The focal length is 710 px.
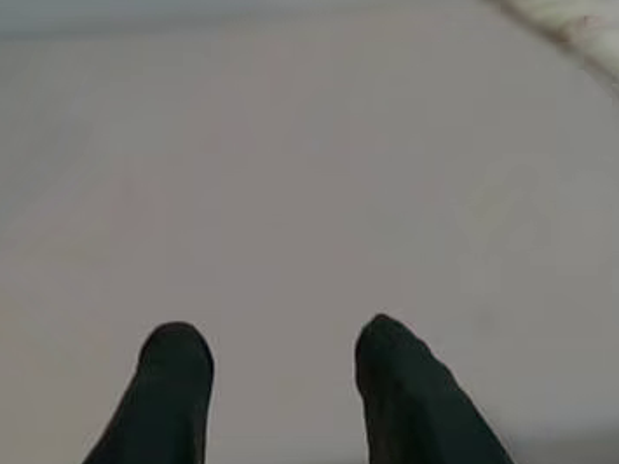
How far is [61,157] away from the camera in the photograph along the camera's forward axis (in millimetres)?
854

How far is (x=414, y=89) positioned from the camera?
96.2 centimetres

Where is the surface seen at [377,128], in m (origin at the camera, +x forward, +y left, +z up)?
(0.889, -0.082, 0.127)

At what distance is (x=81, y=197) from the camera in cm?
79.5

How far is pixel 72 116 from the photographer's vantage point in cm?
93.0

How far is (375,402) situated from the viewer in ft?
0.30

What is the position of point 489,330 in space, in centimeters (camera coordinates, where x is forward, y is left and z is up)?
(62.5, -15.1, -8.4)

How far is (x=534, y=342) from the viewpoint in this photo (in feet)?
2.02

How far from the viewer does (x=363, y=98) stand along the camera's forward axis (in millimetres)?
948

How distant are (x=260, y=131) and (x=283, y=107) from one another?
6.4 centimetres

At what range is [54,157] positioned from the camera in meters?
0.85

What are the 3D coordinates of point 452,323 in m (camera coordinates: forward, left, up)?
(0.633, -0.122, -0.079)

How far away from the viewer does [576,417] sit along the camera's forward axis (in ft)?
1.84

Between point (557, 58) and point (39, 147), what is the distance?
27.88 inches
